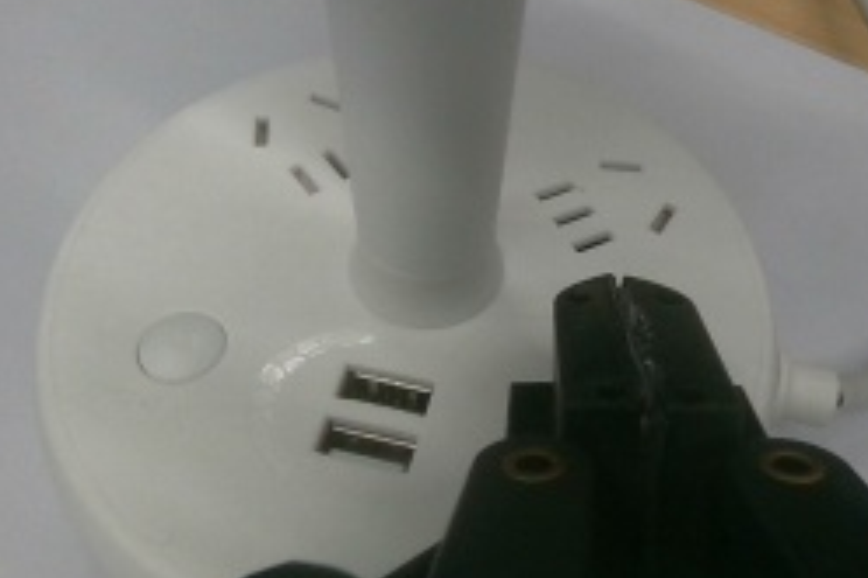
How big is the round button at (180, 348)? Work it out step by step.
Actual span ~ 1.2 cm
Edge pixels: (138, 348), (225, 348)
Apparent span = 225 - 138 = 87 px
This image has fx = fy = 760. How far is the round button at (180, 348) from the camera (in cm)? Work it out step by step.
Distance = focal length * actual span / apparent span = 760 * 1.2 / 87 = 10.5 cm
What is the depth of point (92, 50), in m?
0.187
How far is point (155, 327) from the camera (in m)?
0.112
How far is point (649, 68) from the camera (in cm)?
20.9
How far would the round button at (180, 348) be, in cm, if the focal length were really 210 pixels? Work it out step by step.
Distance = focal length * actual span / apparent span = 210 * 1.2 / 87 = 2.9 cm
